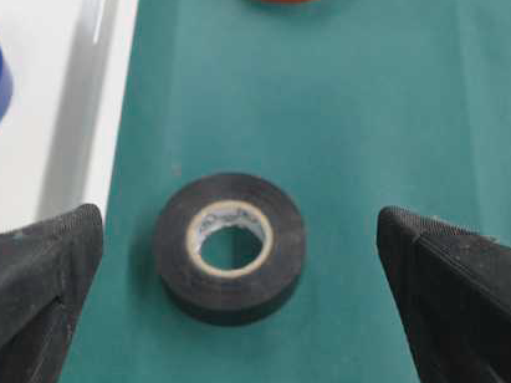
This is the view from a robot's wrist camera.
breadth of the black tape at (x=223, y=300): 6.4 centimetres
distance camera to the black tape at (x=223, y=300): 32.4 centimetres
